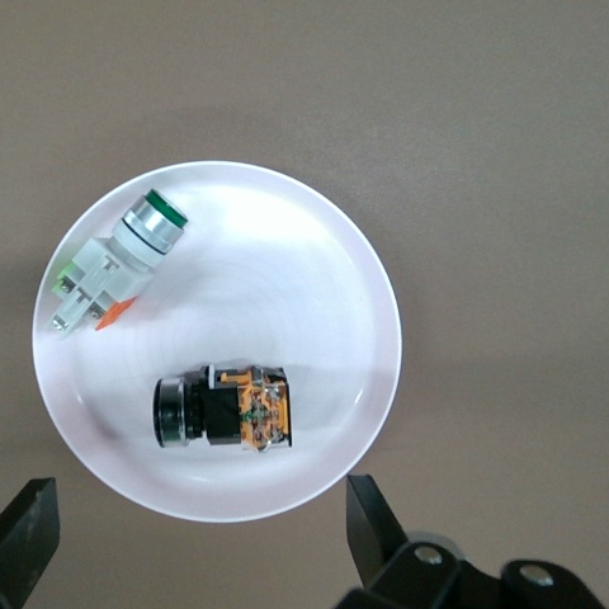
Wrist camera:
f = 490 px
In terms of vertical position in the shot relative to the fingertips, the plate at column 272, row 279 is further up.
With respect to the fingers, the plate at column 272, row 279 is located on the right.
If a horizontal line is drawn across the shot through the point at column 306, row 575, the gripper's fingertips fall above it.
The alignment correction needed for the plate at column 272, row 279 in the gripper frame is 3.1 centimeters right and 6.3 centimeters up.
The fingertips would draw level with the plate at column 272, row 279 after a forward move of 9.7 centimeters.
